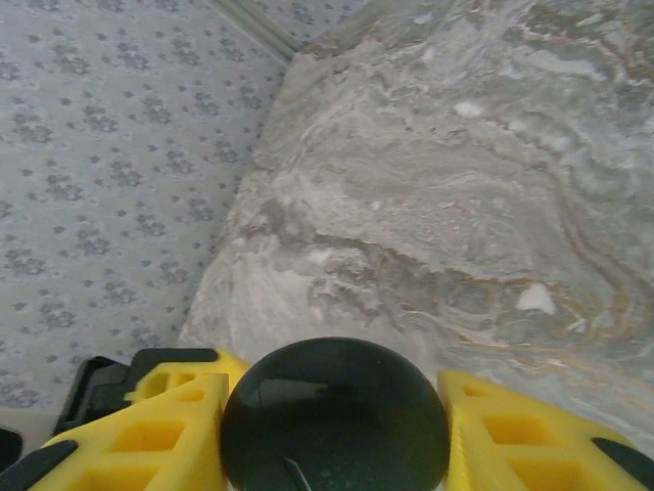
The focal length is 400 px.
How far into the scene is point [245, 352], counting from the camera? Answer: ~0.452m
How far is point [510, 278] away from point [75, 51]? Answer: ~0.653m
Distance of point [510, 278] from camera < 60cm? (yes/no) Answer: yes
